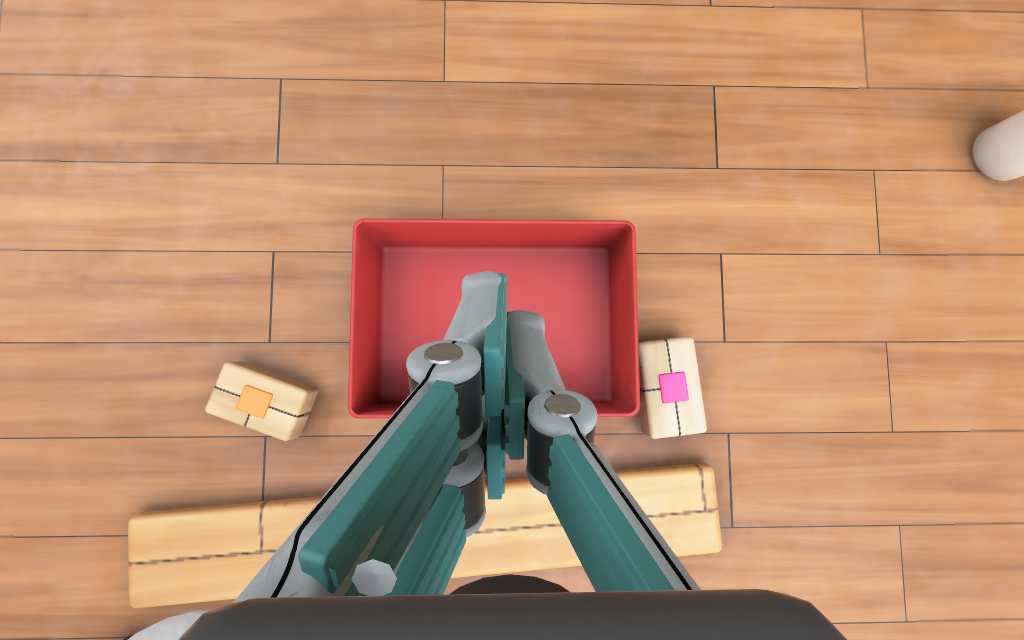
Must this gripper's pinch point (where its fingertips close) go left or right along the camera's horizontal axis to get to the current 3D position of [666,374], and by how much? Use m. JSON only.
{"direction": "right", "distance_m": 0.160}

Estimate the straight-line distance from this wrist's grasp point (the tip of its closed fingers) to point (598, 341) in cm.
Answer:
37.1

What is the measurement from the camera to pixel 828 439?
1.616 ft

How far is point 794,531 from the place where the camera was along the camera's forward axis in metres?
0.483

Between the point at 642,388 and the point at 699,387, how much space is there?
0.058 meters

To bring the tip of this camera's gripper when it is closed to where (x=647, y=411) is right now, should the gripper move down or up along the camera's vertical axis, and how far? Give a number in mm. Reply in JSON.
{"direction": "down", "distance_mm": 82}

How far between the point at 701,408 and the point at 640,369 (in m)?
0.072

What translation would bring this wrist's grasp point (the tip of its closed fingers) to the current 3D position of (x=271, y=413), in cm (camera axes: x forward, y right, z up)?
(31.2, -23.7, -8.1)

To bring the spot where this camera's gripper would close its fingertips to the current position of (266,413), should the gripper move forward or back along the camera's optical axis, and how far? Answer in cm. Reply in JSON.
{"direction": "forward", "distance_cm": 31.2}

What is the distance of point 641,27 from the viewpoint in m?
0.527

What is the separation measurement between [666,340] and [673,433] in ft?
0.310

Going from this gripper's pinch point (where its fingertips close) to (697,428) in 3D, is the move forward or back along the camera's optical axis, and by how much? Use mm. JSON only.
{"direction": "forward", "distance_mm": 322}

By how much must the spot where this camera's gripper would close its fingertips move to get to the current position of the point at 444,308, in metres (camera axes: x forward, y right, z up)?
(0.356, -0.072, 0.025)

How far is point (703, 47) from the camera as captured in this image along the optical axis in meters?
0.527

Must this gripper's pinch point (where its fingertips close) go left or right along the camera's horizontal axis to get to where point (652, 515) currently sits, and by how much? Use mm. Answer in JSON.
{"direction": "right", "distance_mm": 147}

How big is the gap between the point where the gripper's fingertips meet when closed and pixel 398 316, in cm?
37.4

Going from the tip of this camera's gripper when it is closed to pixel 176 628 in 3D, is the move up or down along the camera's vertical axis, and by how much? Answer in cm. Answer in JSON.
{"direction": "down", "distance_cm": 1.7}

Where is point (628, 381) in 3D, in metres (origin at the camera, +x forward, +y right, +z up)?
(0.423, 0.110, -0.058)

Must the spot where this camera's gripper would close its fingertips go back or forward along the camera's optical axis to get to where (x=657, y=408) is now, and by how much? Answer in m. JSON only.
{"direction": "forward", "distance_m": 0.323}

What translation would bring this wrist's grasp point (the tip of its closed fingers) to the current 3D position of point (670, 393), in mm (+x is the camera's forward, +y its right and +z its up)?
(322, 164, -63)
